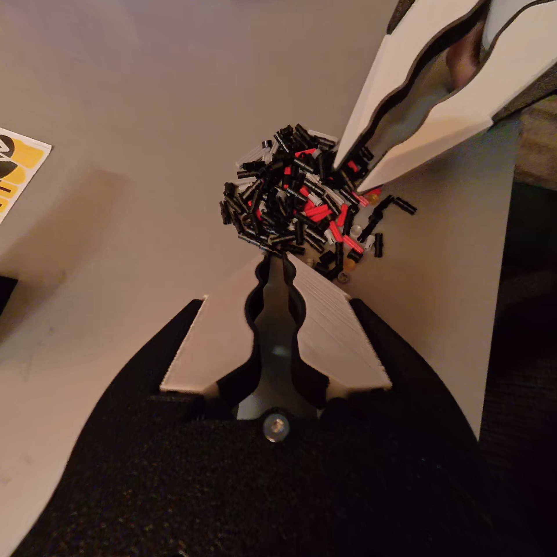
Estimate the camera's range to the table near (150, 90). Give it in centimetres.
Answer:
Around 18.3 centimetres
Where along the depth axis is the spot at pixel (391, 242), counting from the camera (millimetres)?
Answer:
Around 161 millimetres
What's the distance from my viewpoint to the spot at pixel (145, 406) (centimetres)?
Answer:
Around 5.9 centimetres
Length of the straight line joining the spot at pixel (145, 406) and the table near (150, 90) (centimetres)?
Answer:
Around 22.8 centimetres
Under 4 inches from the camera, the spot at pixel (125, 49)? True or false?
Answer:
False
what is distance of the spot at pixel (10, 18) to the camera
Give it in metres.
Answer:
Around 0.196 metres
